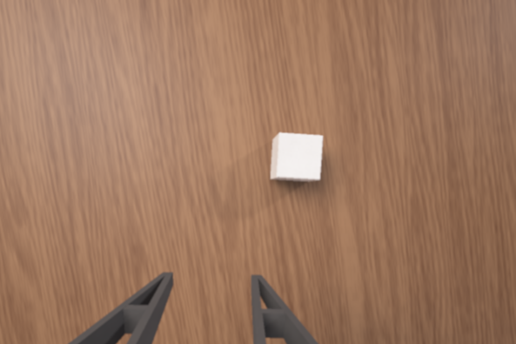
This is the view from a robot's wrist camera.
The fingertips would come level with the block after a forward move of 9.2 centimeters.
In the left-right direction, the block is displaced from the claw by 4.7 centimeters right.
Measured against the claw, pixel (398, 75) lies right.
